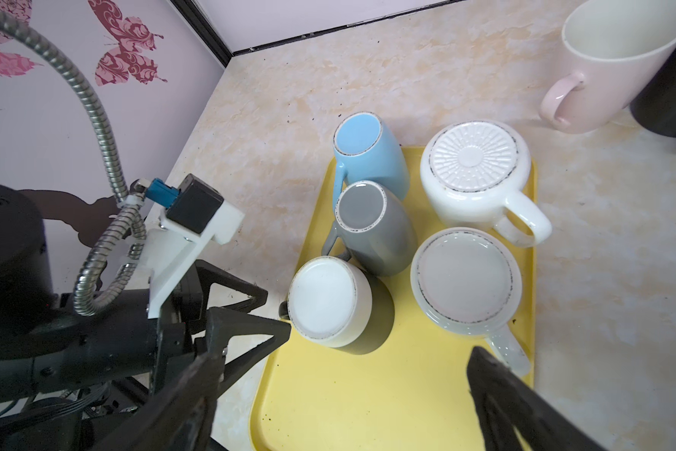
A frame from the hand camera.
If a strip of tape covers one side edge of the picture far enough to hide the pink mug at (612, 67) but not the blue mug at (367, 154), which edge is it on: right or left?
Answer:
right
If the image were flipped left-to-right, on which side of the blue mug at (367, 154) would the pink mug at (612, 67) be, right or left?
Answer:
left
